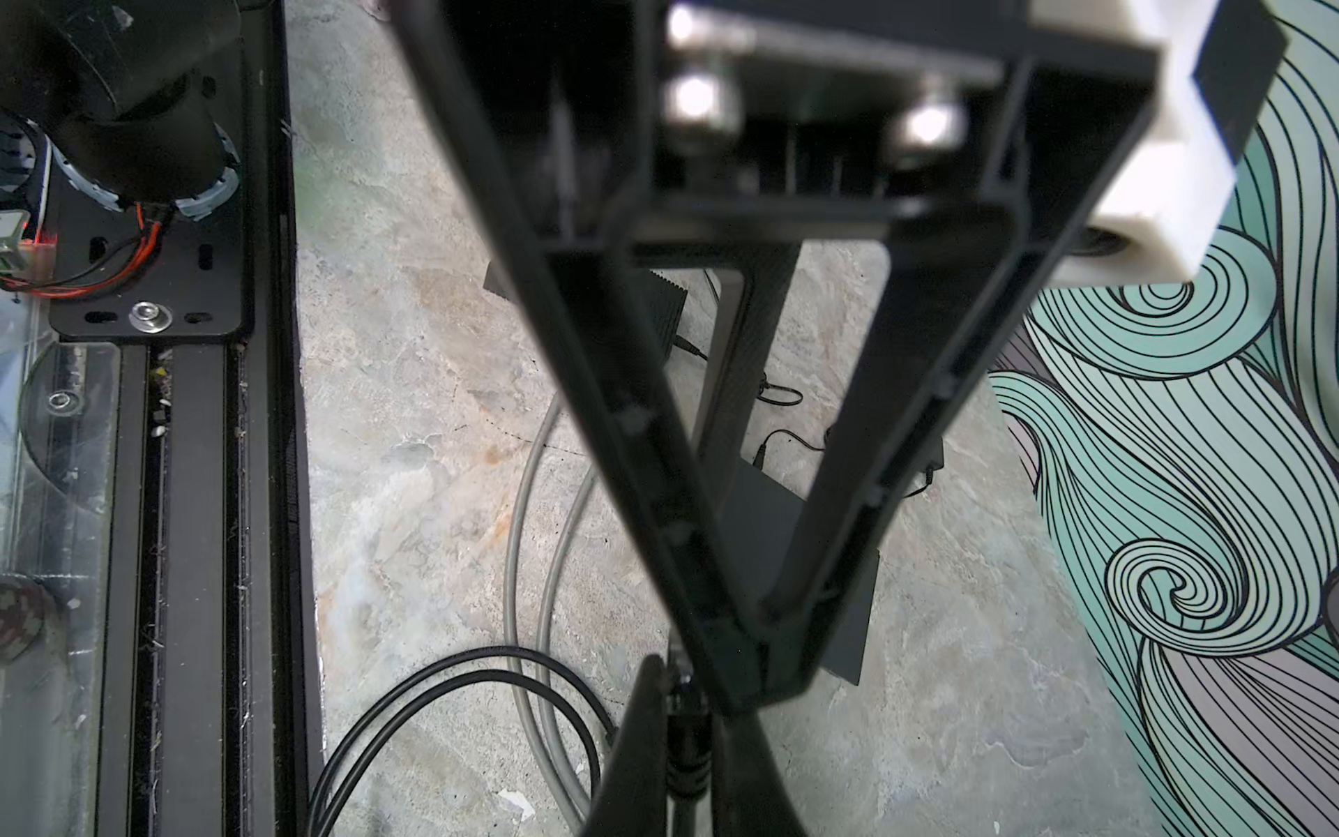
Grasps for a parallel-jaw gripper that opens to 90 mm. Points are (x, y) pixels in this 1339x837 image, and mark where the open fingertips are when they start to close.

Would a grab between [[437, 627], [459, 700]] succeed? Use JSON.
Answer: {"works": true}

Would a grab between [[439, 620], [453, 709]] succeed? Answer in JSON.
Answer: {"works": true}

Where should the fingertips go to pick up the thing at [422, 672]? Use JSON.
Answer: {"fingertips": [[438, 636], [449, 693]]}

